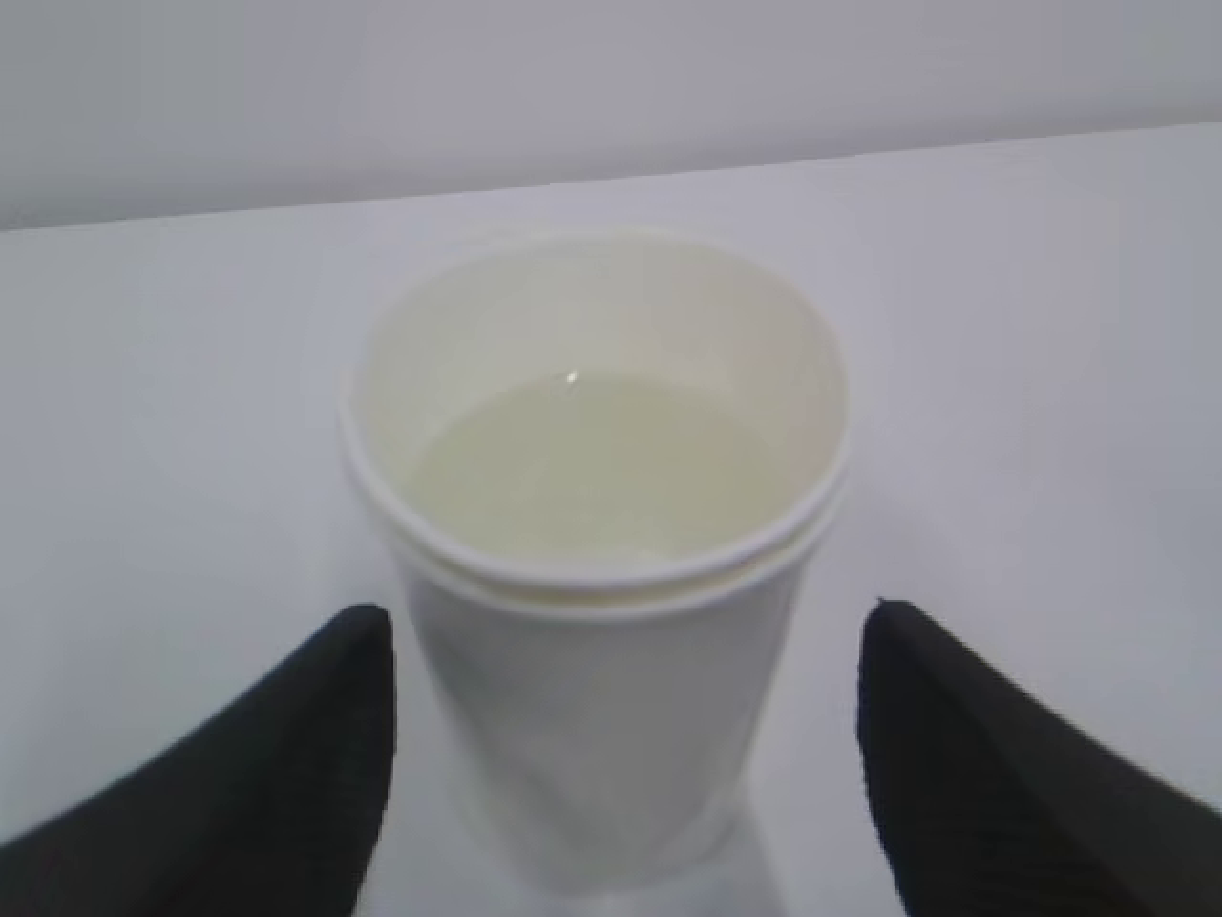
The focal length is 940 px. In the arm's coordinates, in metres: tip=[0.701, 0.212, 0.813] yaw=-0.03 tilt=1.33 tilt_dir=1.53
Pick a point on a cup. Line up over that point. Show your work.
Cup: pixel (600, 747)
Spot straight below the gripper: (613, 884)
Offset right in the image ≈ -0.003 m
Offset up in the image ≈ 0.024 m
Image right, in the arm's axes = (cos(yaw), sin(yaw)) = (cos(-0.03), sin(-0.03)) = (1.000, -0.030)
Image up, in the arm's axes = (-sin(yaw), cos(yaw)) = (0.030, 1.000)
Move = offset right * image right + offset up * image up = -0.003 * (1.000, -0.030) + 0.024 * (0.030, 1.000) = (-0.002, 0.024) m
New position = tip + move = (0.701, 0.212) + (-0.002, 0.024) = (0.699, 0.236) m
Distance to move = sqrt((-0.002)^2 + 0.024^2) = 0.024 m
Lined up already (within 0.02 m)? 0.024 >= 0.02, so no
